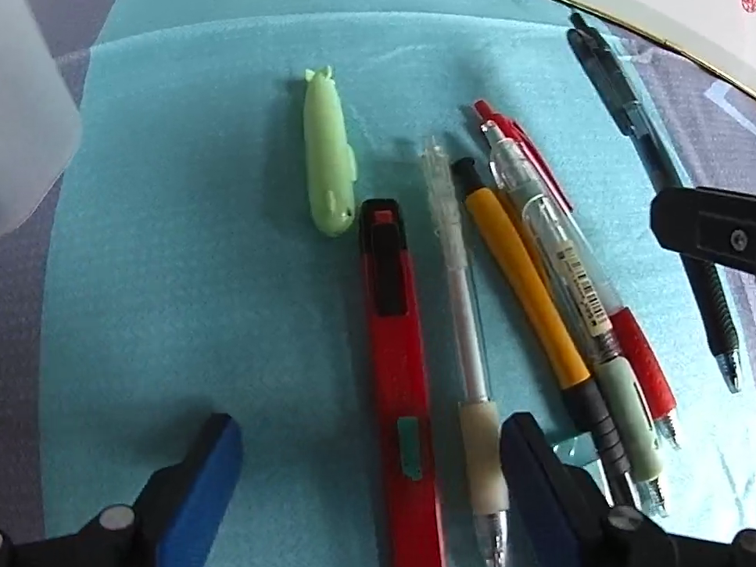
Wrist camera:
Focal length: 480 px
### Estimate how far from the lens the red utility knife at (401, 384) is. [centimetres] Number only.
12.5

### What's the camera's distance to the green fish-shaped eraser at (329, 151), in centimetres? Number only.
14.3

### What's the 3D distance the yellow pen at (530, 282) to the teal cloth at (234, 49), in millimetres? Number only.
144

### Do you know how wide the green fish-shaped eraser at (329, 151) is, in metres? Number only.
0.015

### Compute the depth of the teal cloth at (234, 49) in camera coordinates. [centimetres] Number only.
16.9

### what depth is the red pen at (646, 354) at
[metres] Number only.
0.134

